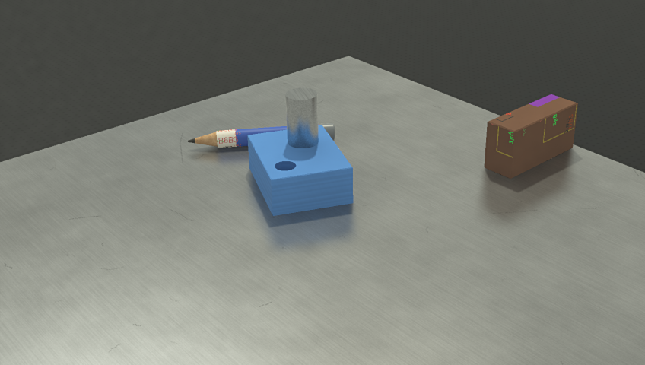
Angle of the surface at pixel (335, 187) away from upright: 0 deg
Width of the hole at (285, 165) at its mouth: 0.015 meters
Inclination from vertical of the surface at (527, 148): 0 deg
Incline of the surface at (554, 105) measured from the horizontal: 0 deg
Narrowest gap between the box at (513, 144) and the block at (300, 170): 0.109 meters
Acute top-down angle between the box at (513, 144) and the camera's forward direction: 50 deg
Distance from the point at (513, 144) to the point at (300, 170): 0.154 meters
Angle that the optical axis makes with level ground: 28 deg
